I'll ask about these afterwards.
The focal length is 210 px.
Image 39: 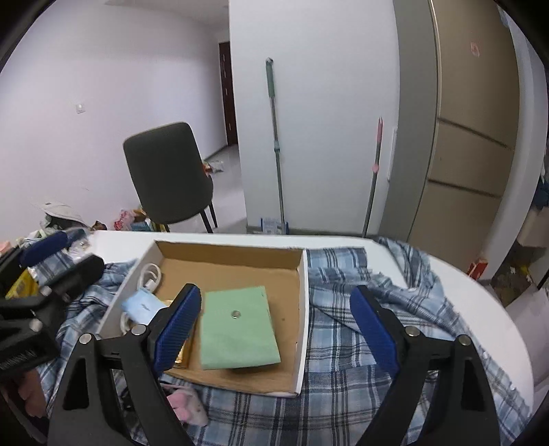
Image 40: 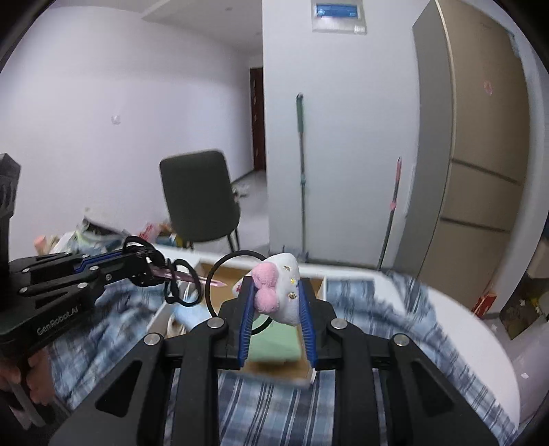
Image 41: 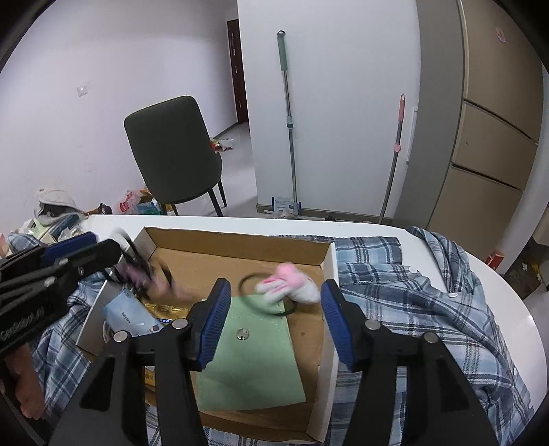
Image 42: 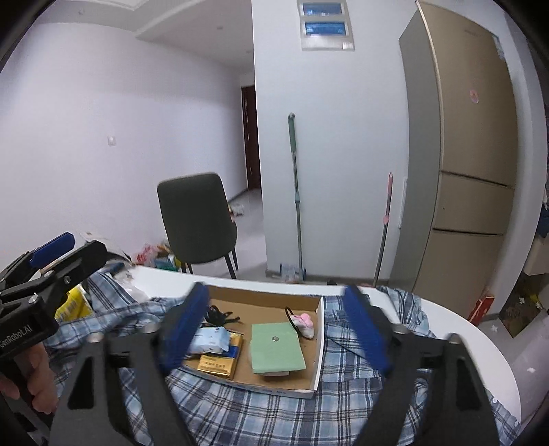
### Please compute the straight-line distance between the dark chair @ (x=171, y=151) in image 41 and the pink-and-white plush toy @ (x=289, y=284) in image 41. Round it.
91 cm

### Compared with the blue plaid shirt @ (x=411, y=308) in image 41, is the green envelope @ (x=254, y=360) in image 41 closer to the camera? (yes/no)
Yes

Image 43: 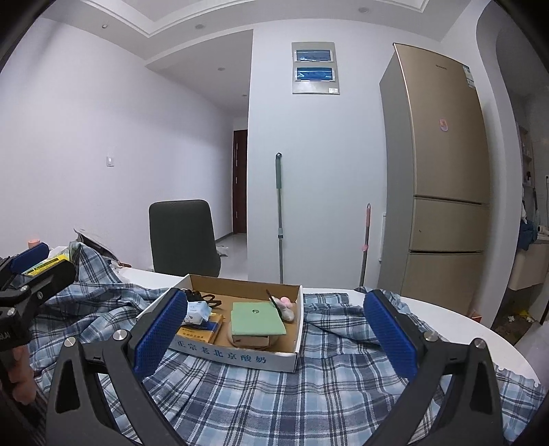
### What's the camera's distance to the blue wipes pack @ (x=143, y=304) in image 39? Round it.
20 cm

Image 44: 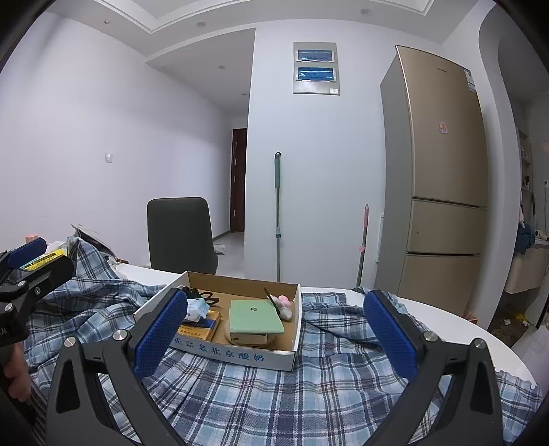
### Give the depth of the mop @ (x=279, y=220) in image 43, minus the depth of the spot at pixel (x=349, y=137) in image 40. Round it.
32 cm

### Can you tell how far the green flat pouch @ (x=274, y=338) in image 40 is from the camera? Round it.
24 cm

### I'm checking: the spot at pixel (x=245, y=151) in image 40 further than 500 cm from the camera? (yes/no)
No

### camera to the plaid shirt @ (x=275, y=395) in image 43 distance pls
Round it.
19 cm

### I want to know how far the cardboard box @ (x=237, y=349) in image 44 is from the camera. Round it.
22 cm

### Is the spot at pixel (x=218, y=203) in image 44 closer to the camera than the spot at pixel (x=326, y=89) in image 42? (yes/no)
No

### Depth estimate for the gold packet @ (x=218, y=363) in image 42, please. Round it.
26 cm

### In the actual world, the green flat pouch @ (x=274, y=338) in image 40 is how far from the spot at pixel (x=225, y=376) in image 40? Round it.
9 cm

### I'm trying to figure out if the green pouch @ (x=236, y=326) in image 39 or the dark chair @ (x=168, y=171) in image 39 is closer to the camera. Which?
The green pouch

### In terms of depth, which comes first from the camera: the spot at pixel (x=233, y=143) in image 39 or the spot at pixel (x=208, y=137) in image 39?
The spot at pixel (x=208, y=137) in image 39

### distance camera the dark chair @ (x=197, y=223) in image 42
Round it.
110 cm

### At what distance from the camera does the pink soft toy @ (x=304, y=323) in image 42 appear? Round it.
32 cm

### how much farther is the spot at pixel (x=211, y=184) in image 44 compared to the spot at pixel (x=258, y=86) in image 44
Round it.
219 cm

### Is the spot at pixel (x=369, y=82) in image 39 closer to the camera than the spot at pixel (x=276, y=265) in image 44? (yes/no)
Yes

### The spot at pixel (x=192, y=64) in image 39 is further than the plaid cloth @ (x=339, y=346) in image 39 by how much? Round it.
202 cm

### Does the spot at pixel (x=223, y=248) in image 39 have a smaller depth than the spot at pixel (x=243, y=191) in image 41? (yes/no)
Yes

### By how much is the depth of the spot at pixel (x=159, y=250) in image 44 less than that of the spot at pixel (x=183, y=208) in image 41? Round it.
64 cm

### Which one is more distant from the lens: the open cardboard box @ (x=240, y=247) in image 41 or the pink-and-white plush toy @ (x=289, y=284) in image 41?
The open cardboard box

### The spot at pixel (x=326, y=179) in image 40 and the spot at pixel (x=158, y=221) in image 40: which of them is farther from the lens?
The spot at pixel (x=158, y=221) in image 40

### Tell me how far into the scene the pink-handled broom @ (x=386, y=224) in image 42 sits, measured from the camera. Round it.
94 cm

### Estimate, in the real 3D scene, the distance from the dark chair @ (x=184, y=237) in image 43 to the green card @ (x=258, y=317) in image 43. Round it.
93 cm

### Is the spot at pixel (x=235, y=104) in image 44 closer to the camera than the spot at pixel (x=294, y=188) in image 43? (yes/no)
No

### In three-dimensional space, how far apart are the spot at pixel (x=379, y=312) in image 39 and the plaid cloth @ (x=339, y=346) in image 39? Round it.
16 cm

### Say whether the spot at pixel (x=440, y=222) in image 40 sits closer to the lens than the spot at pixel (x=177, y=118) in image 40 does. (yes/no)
Yes

